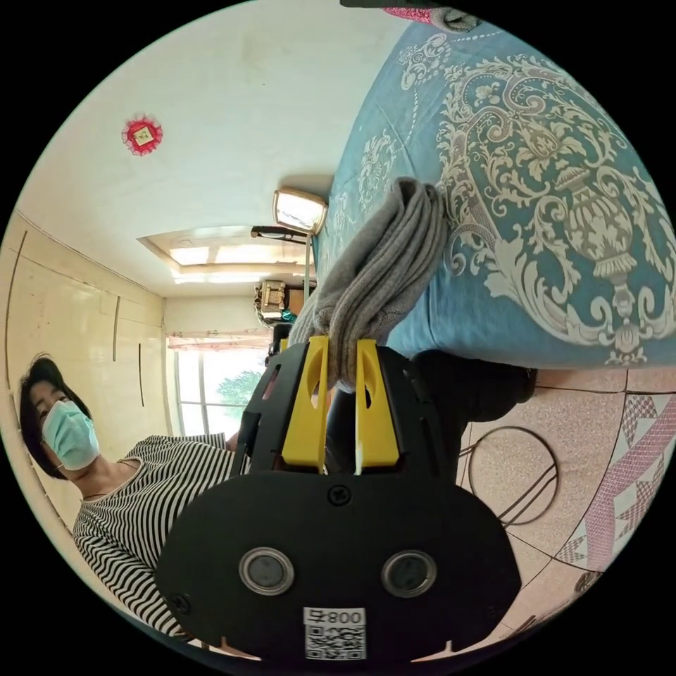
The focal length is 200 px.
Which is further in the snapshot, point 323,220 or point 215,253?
point 215,253

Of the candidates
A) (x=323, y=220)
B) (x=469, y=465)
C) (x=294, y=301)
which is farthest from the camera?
(x=294, y=301)

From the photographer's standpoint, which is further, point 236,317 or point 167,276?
point 236,317

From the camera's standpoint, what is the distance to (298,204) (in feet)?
3.608

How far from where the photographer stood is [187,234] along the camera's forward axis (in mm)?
1434

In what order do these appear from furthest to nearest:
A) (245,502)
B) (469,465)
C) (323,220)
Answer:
(323,220) > (469,465) > (245,502)

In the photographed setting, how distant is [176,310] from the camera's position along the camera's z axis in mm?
3042

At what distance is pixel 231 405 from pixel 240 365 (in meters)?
0.873

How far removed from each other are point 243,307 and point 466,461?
3.752 meters

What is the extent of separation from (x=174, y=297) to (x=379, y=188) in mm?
4289

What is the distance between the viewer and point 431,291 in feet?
0.893

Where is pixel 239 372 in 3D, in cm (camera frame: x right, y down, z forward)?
(-194.9, 55.3, 350.6)

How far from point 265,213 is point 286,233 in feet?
0.963

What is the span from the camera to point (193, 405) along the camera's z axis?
3326 mm

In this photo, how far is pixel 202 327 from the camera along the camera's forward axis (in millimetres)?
3177

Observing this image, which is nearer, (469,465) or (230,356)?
(469,465)

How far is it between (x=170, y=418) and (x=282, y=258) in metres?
3.844

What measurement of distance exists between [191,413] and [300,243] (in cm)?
401.5

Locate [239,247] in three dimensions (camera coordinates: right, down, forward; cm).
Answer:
(-112.2, -106.6, 188.3)

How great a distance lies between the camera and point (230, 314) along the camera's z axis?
3.300 metres

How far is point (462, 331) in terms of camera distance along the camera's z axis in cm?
22.7

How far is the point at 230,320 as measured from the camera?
3299 millimetres

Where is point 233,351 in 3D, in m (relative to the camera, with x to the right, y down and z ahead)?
(-1.920, 0.136, 3.262)
